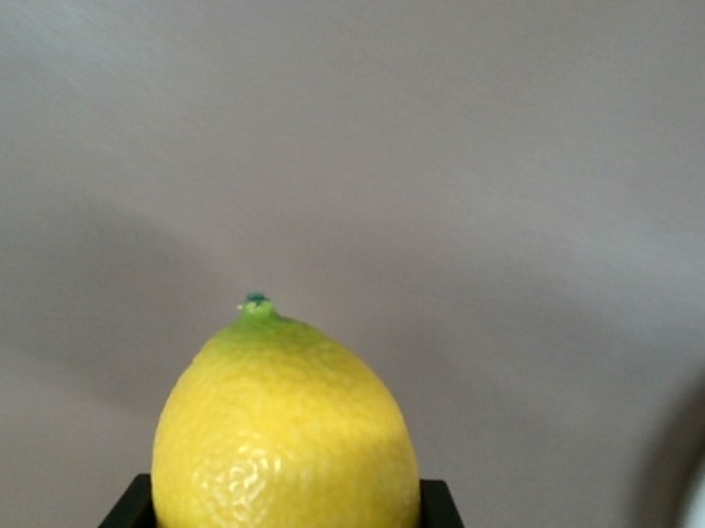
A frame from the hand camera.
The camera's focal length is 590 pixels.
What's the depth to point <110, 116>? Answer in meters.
Close to 0.240 m.
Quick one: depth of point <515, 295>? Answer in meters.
Point <515, 295> sits about 0.269 m away.
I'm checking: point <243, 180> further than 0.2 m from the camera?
yes
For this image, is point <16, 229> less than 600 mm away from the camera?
yes
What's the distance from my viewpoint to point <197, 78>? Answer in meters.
I'd say 0.240 m.
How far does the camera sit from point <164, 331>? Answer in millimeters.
Roughly 257 mm from the viewpoint.
